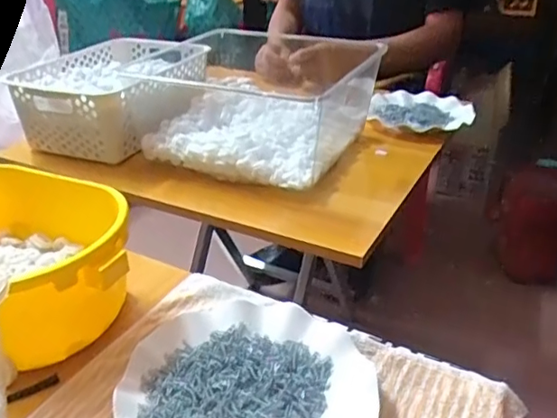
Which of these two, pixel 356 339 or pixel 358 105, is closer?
pixel 356 339

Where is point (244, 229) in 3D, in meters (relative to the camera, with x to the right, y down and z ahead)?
(-0.041, 0.025, 0.665)

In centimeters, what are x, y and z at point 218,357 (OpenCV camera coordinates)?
(-4.7, 11.6, 43.4)

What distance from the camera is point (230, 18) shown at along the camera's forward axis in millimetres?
1865

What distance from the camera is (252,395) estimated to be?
1.339ft

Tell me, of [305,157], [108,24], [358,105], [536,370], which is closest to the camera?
[305,157]

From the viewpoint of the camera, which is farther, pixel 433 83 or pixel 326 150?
pixel 433 83

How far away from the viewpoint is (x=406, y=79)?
1426 mm

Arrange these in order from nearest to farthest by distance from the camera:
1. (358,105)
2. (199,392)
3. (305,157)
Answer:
(199,392) → (305,157) → (358,105)

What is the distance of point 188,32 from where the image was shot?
1.827 metres

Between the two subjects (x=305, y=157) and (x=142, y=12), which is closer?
(x=305, y=157)

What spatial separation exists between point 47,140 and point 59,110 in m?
0.077

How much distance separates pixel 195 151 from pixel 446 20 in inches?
27.96

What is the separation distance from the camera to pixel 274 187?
0.723 metres

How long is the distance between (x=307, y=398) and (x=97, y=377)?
0.169m

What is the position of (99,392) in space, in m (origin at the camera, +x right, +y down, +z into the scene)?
(-0.138, 0.141, 0.427)

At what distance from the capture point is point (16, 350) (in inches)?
16.42

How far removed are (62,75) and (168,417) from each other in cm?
65.6

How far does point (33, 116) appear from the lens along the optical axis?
803 mm

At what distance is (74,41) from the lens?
1.606 m

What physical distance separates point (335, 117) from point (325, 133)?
0.058m

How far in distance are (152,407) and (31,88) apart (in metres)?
0.550

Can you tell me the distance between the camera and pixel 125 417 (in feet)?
1.248
